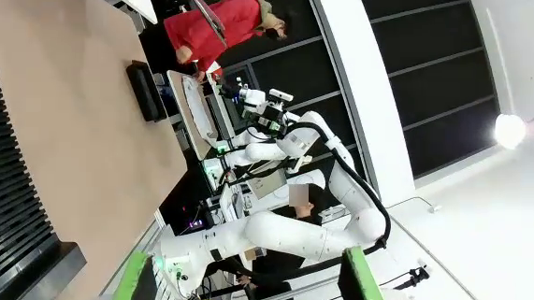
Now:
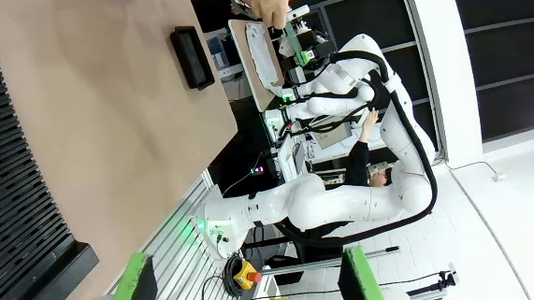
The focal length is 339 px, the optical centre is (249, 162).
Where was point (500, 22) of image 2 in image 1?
[422, 63]
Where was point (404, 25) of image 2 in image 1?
[329, 75]
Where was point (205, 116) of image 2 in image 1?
[159, 149]
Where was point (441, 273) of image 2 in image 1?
[411, 271]
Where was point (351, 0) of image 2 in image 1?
[277, 55]
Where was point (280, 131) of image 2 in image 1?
[219, 179]
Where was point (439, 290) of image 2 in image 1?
[413, 285]
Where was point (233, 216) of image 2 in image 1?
[191, 250]
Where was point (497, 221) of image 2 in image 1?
[440, 249]
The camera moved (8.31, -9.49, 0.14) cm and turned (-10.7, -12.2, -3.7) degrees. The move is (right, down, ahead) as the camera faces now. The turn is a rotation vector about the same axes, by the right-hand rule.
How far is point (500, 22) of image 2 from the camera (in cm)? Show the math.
In image 1: (422, 63)
Lens distortion: too large to triangulate
Estimated depth ≈ 365.3 cm
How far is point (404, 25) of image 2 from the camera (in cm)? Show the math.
In image 1: (329, 75)
Lens distortion: too large to triangulate
Estimated depth ≈ 422.1 cm
